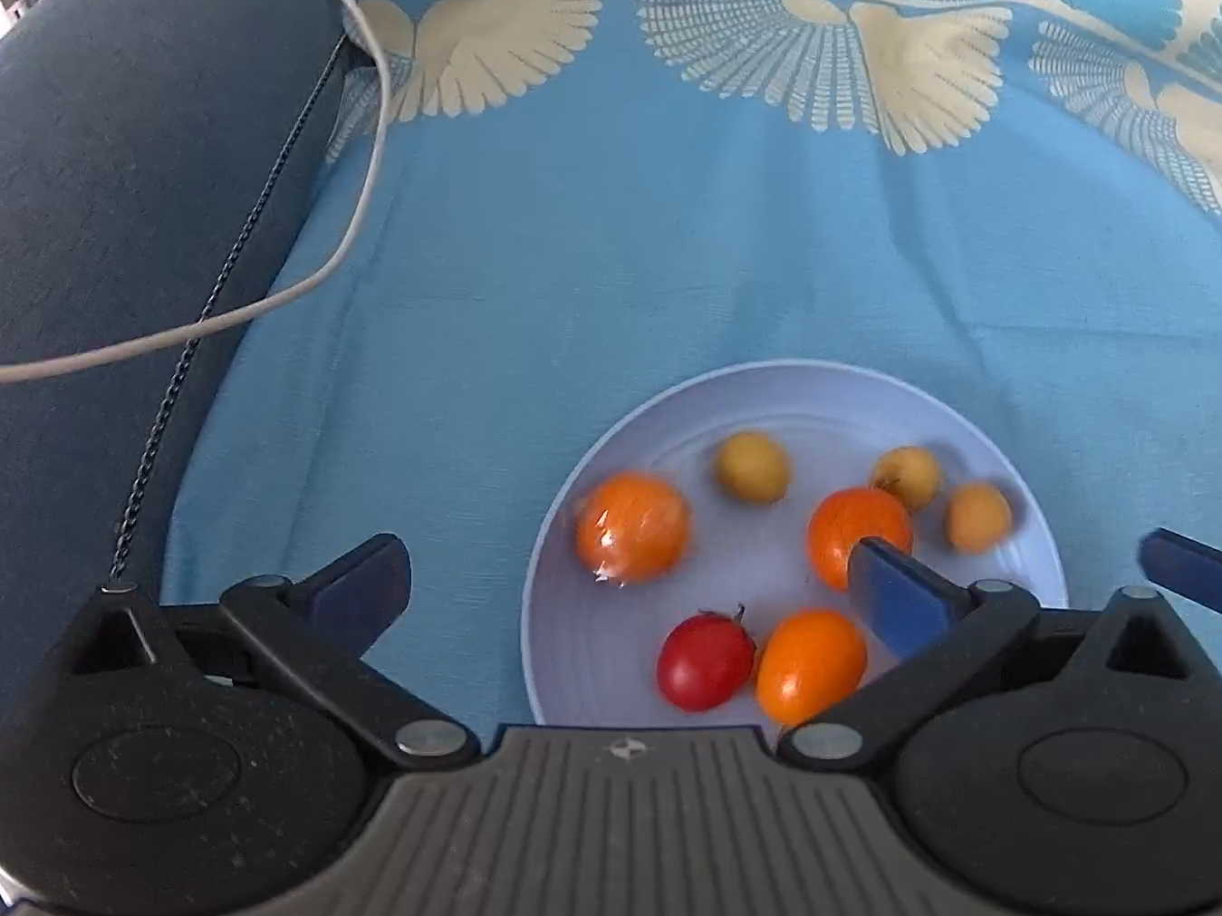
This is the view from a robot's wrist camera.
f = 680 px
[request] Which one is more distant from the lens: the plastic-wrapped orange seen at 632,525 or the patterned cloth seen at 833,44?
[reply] patterned cloth
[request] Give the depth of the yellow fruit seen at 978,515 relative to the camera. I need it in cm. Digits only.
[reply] 21
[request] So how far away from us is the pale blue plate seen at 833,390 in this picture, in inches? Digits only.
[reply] 10
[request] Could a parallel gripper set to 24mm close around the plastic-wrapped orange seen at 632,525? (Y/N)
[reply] N
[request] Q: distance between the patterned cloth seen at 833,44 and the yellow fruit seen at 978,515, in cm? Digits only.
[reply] 30
